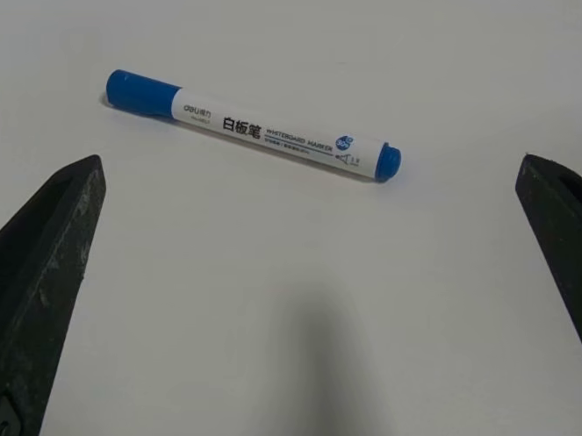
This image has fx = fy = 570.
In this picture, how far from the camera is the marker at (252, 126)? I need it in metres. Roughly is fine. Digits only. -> 0.25
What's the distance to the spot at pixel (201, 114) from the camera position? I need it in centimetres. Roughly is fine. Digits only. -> 26
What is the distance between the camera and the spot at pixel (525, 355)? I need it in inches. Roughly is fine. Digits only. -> 8
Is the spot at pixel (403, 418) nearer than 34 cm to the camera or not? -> Yes.
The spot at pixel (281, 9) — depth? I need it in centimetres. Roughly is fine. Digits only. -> 34
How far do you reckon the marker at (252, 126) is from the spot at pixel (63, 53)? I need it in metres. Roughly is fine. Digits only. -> 0.14
